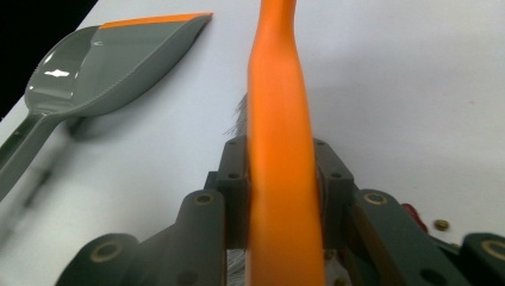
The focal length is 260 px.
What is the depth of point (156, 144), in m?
0.196
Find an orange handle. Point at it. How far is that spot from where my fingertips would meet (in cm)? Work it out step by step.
Where the fingertips would meet: pixel (272, 157), depth ≈ 11.2 cm
Orange handle: pixel (280, 107), depth ≈ 9.0 cm
Forward = object depth - fingertip depth = 9.0 - 11.2 = -2.2 cm
Right of the fingertips ≈ 0.1 cm
Down from the fingertips ≈ -1.9 cm
Total distance = sqrt(forward^2 + right^2 + down^2) = sqrt((-2.2)^2 + 0.1^2 + (-1.9)^2) = 2.9 cm
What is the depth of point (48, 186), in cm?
22.3
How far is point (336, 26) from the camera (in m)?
0.181
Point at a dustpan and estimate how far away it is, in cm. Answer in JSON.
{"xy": [112, 66], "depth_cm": 27.4}
